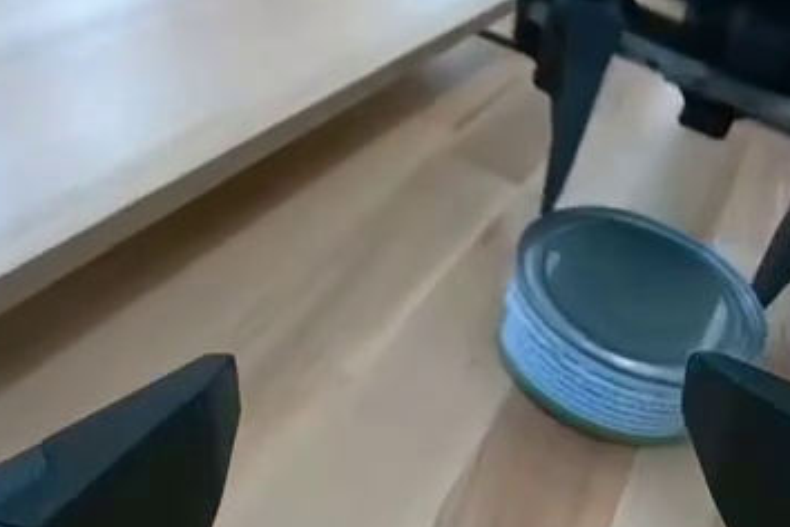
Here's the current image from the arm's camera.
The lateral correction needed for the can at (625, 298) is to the right.
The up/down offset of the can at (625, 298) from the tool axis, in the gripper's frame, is 3.6 cm down.
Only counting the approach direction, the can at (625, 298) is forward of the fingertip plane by 12.2 cm.
